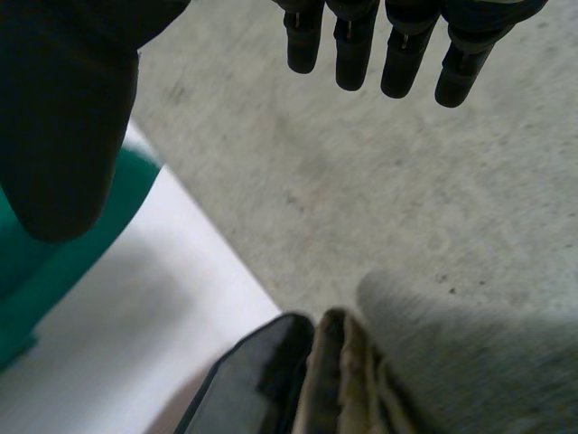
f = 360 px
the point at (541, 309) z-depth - 48 centimeters
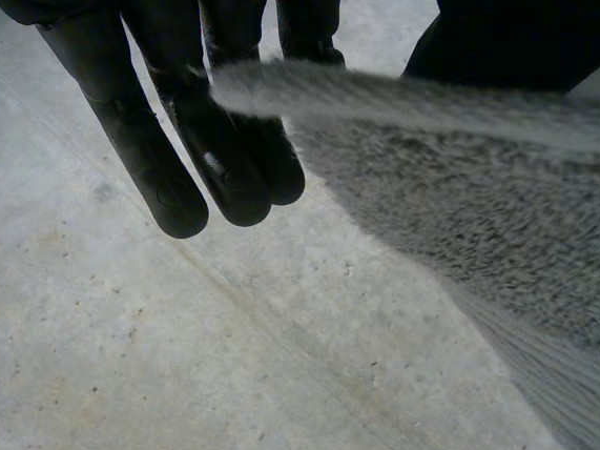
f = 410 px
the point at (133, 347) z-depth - 71 centimeters
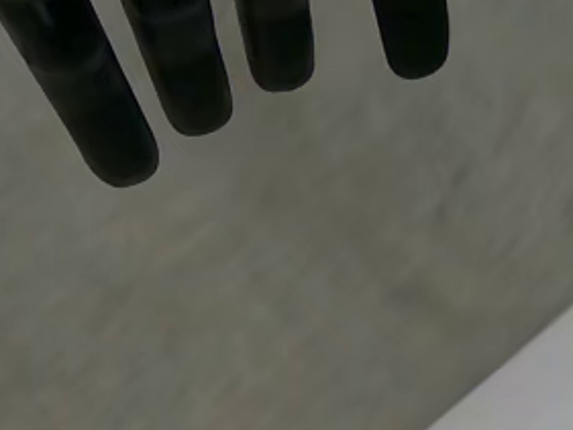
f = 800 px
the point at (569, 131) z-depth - 77 centimeters
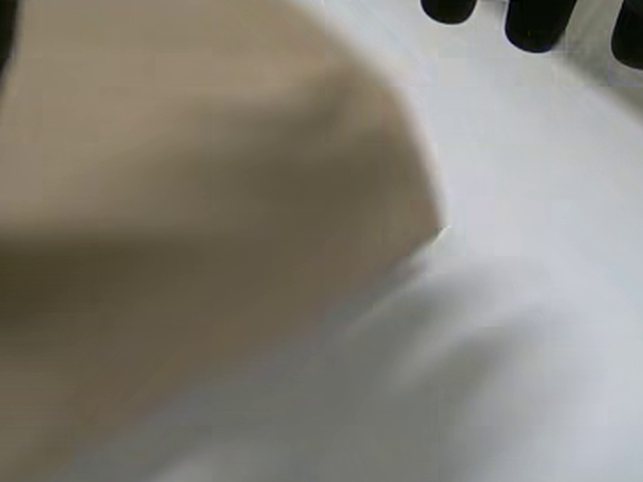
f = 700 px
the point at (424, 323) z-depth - 23 centimeters
